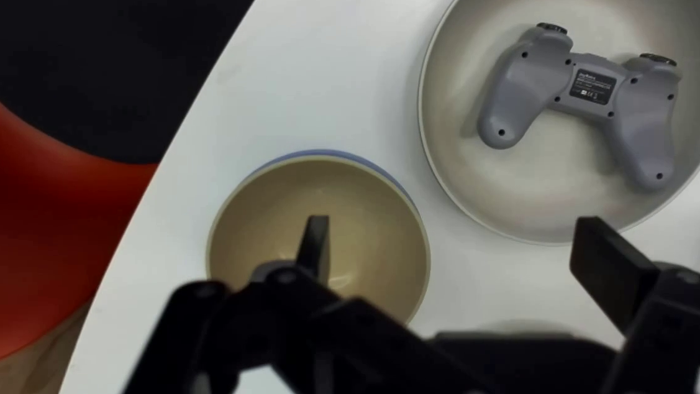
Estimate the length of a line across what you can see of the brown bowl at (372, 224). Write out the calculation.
Physical span: about 13.9 cm
Opposite edges: (219, 206), (428, 248)
Span in pixels = sqrt((428 - 219)^2 + (248 - 206)^2) = 213 px
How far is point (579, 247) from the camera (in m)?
0.156
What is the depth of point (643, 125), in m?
0.330
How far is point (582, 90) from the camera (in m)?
0.331
